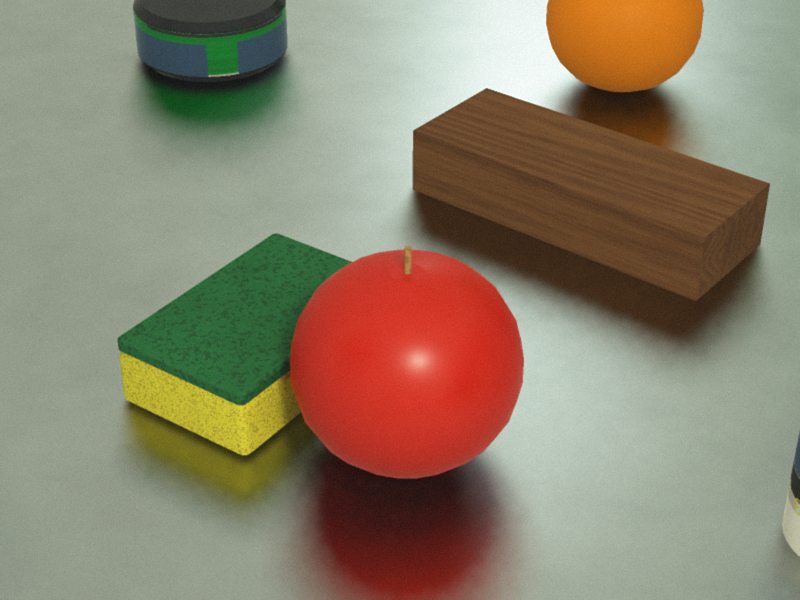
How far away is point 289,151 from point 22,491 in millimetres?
273

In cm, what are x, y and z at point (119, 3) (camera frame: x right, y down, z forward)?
(-17.1, -18.1, 91.9)

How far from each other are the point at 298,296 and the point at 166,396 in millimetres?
67

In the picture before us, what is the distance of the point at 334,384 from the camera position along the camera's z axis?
0.51 meters

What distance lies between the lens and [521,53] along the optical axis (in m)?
0.86

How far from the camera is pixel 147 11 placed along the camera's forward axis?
821 mm

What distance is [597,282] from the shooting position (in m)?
0.66

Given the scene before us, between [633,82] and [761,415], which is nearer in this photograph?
[761,415]

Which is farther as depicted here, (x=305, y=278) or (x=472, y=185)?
(x=472, y=185)

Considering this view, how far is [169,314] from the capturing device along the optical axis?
58.4 centimetres

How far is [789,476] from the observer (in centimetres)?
55.2

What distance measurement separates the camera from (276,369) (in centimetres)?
55.5

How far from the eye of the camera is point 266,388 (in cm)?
55.3

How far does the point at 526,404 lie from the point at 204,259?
0.567 ft

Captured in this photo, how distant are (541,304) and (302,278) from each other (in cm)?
10.8

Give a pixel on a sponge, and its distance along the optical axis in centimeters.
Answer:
[228, 346], 56.6 centimeters

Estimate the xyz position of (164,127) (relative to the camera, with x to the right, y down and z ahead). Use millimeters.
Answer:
(-122, -90, 781)

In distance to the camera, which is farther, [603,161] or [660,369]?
[603,161]
